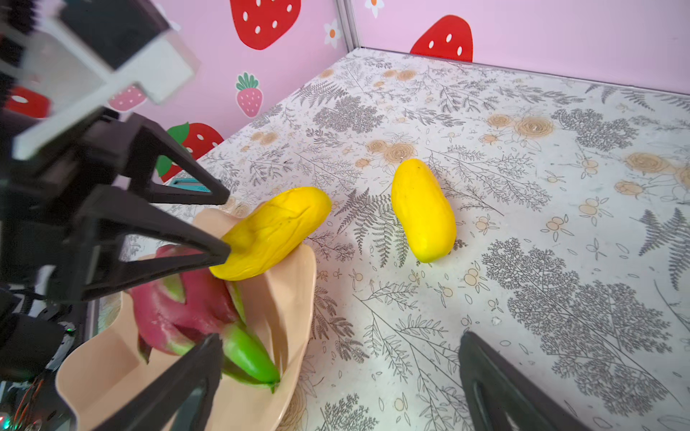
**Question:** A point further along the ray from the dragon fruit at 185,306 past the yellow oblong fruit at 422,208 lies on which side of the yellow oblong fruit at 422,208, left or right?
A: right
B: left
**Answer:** A

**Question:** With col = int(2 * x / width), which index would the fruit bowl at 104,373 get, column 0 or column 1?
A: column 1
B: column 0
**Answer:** B

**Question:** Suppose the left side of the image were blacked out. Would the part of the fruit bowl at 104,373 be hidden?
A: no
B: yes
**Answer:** B

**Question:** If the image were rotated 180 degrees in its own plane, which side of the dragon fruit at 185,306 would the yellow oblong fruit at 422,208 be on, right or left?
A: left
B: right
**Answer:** A

